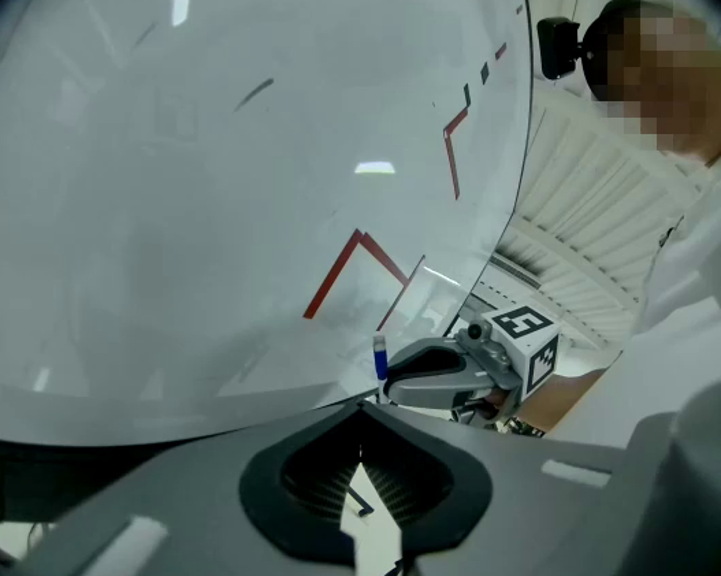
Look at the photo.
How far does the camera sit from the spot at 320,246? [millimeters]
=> about 140 millimeters
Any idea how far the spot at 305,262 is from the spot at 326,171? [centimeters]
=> about 5.8 centimeters
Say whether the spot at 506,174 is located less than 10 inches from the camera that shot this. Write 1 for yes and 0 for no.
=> 0
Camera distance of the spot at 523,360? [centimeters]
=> about 15.2 centimeters
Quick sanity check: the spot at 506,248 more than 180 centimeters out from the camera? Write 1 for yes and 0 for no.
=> 1
